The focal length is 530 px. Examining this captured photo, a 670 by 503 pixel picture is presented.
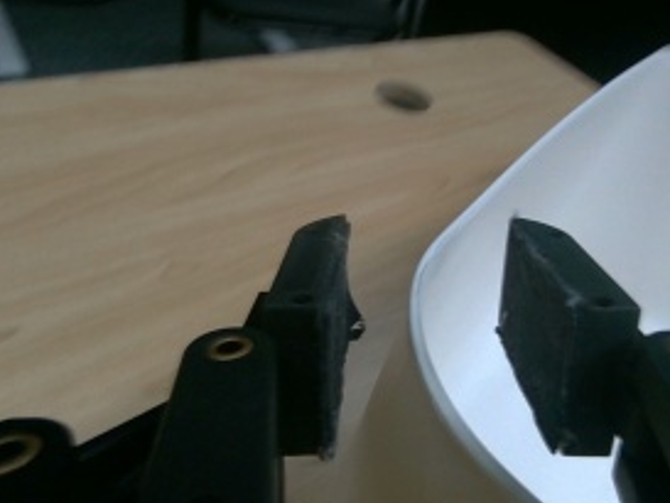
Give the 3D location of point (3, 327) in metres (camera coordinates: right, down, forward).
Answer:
(-0.142, 0.033, 0.242)

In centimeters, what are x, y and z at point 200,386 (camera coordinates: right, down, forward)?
(-1.6, 1.6, 6.6)

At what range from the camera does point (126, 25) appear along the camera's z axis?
1649mm

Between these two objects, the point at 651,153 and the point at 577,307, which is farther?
the point at 651,153

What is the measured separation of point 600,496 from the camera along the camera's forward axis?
20.3 cm

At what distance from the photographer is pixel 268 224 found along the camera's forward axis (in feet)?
1.03

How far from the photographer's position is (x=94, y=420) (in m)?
0.22

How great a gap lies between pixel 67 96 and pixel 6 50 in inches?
50.88

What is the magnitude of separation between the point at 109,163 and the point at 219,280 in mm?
111

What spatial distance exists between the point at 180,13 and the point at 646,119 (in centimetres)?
180.9

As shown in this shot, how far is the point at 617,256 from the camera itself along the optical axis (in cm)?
26.1

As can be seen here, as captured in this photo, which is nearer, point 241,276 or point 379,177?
point 241,276

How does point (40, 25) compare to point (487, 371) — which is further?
point (40, 25)

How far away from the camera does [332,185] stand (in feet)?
1.15

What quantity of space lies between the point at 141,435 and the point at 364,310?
0.715 ft

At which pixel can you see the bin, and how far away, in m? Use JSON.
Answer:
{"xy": [644, 197], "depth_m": 0.257}

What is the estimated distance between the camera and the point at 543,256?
0.09 meters

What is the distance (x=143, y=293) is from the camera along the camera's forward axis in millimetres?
266
